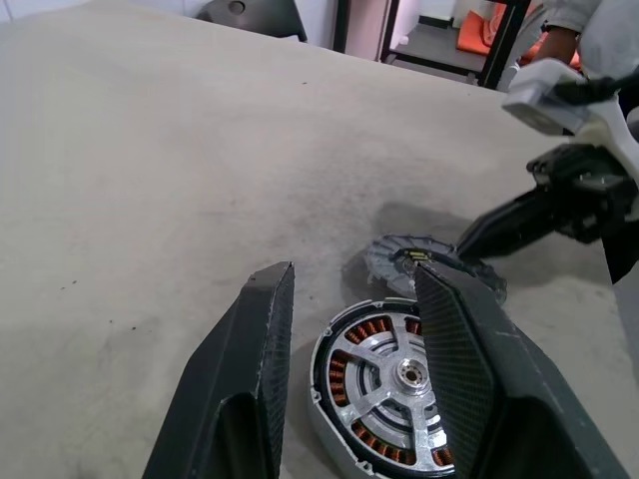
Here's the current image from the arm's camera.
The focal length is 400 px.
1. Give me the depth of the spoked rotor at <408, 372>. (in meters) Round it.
~0.17 meters.
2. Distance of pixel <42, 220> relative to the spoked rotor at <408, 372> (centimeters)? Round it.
~26 centimeters.
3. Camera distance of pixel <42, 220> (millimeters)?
~268 millimeters.
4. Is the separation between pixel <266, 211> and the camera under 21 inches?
Yes.
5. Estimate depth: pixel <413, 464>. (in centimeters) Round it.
~14 centimeters.
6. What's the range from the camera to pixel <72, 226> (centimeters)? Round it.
~27 centimeters.
